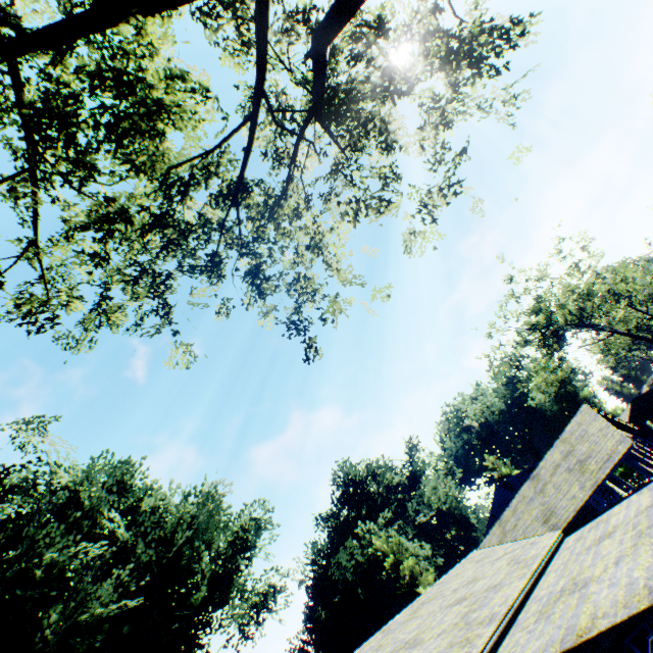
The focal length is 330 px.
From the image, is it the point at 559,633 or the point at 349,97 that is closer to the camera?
the point at 559,633

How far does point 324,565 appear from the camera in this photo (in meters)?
48.8

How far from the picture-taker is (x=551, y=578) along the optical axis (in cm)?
884

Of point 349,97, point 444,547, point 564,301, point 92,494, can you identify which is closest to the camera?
point 349,97

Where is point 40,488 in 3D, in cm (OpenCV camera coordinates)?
(-2491, 1408, 2842)

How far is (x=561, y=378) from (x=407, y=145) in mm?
90731

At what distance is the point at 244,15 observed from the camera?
8.47m

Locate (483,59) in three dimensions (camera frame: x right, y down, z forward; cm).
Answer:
(309, -526, 644)

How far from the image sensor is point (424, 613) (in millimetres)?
11438

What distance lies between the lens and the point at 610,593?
18.0 feet

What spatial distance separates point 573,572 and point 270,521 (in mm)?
33030

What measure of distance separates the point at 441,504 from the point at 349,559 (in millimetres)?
13606

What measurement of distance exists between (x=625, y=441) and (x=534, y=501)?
6033mm

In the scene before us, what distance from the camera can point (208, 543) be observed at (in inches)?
1297

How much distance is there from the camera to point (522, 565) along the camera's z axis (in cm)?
1066

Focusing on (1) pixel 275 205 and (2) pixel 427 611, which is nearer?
(1) pixel 275 205

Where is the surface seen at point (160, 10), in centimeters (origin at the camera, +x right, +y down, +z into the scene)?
(-281, -535, 554)

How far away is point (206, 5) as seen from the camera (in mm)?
7742

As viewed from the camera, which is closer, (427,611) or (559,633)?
(559,633)

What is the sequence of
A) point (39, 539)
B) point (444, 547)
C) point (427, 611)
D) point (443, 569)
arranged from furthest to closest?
1. point (444, 547)
2. point (443, 569)
3. point (39, 539)
4. point (427, 611)

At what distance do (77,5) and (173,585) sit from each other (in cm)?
3720

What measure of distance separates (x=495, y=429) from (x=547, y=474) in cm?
7078

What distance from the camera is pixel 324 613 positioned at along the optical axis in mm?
38531
